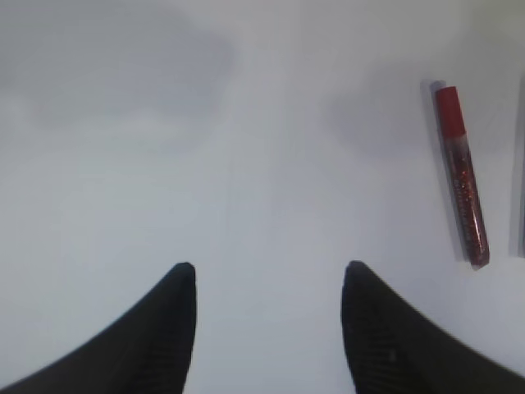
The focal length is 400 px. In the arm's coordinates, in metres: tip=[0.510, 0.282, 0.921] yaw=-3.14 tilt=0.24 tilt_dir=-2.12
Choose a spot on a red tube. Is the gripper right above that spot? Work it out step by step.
Red tube: pixel (456, 148)
Going straight down, the gripper lands at: (238, 193)
Error right in the picture ≈ 0.143 m
Error up in the picture ≈ 0.030 m
Picture right, in the arm's axes = (cos(yaw), sin(yaw)) = (cos(-3.14), sin(-3.14)) = (-1.000, -0.002)
Picture up, in the arm's axes = (-sin(yaw), cos(yaw)) = (0.002, -1.000)
Move = error right × picture right + error up × picture up = 0.143 × (-1.000, -0.002) + 0.030 × (0.002, -1.000) = (-0.143, -0.030) m
Goal = tip + move = (0.510, 0.282) + (-0.143, -0.030) = (0.367, 0.252) m
Distance to move = √((-0.143)² + (-0.030)²) = 0.146 m
Lined up (within 0.02 m)? 0.146 ≥ 0.02, so no
